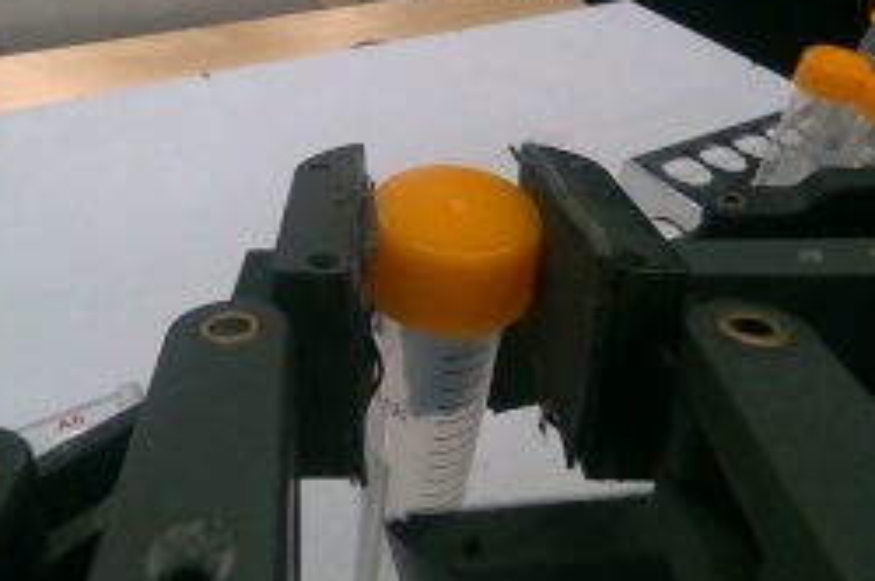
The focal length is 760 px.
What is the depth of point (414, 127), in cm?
43.3
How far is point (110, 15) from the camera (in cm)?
206.1
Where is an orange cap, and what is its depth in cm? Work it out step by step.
Pixel: (449, 281)
Edges: (378, 244), (538, 259)
Span in the image = √((538 − 378)² + (259 − 244)²) = 161 px
True span ≈ 2.0 cm
Distance from the camera = focal length × true span ÷ span in the image = 760 × 2.0 ÷ 161 = 9.4 cm
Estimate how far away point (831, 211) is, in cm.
13.3
